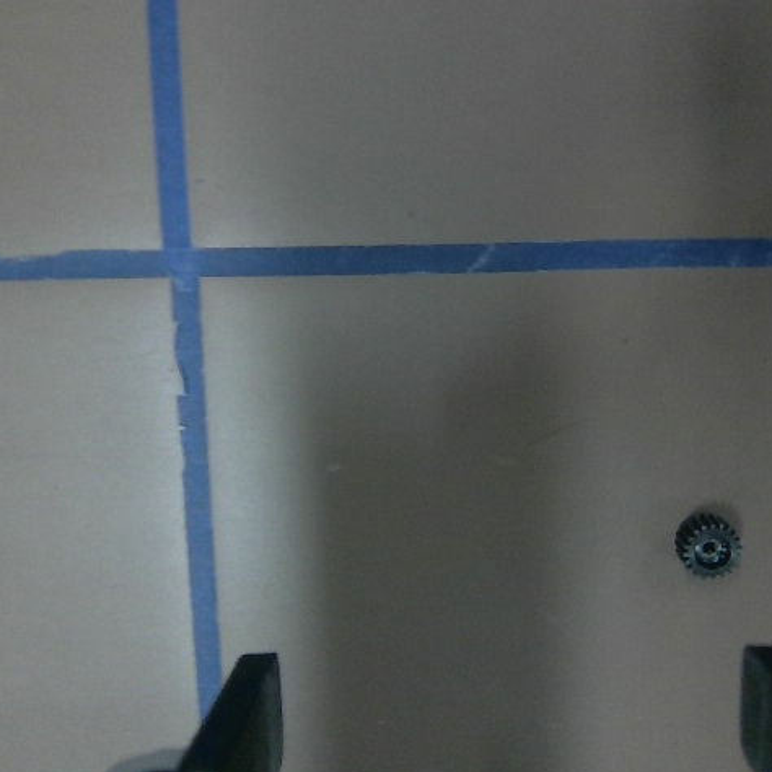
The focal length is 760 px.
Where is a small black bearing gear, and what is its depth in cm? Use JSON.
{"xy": [709, 546], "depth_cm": 27.9}
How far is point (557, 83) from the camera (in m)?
0.249
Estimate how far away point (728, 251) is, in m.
0.260
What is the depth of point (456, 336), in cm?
26.6
